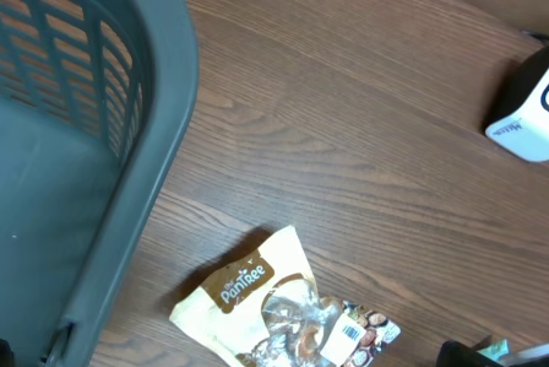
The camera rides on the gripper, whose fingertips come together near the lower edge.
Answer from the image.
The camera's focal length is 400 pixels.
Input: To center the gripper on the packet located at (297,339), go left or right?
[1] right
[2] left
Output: 1
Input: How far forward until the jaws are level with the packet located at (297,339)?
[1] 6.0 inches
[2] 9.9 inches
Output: 2
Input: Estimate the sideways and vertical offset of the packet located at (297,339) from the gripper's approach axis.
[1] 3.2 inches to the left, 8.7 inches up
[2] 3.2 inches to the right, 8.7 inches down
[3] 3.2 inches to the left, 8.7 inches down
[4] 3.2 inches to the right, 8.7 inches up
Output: 2
